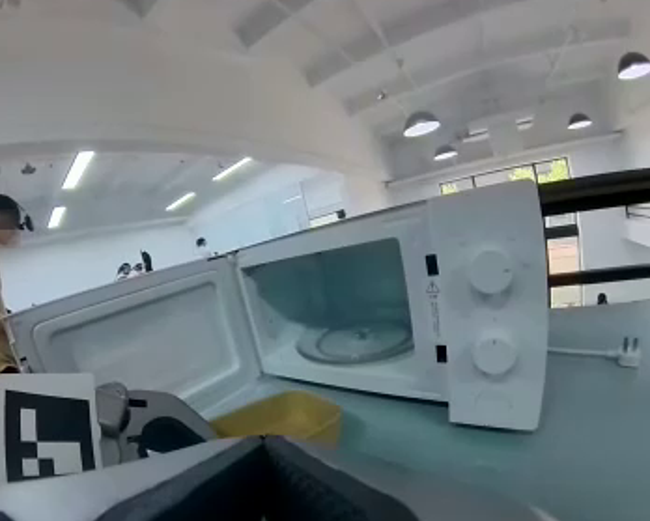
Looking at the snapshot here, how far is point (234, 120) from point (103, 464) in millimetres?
3403

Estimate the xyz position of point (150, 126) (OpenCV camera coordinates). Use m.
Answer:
(-1.454, -1.225, 2.059)

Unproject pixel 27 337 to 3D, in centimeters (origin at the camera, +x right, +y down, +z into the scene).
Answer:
(-35.9, 8.5, 21.7)

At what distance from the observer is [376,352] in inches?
17.50

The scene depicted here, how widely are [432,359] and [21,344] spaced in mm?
507

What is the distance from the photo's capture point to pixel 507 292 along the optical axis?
23.9 centimetres

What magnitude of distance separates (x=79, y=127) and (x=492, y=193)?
2534 mm

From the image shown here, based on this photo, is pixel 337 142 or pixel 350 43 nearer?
pixel 350 43

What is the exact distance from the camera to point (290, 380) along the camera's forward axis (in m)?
0.472

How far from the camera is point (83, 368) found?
0.268 meters

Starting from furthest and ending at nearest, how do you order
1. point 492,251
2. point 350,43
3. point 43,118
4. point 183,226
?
point 183,226
point 350,43
point 43,118
point 492,251

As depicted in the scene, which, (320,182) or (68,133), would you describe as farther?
(320,182)

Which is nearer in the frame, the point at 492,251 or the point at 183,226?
the point at 492,251

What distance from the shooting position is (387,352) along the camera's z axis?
43.1cm

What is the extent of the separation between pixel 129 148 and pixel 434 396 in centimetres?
271.1

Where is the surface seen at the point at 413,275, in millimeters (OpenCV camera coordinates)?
(101, 16, 321)

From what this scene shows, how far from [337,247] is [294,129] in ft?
12.778

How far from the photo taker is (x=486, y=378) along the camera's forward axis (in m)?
0.259

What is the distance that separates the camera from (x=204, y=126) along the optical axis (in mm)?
2571

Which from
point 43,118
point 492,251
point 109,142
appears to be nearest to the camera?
point 492,251

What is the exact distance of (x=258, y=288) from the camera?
0.507m

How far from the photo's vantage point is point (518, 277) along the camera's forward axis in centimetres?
23.1

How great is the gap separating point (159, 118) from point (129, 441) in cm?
278.6
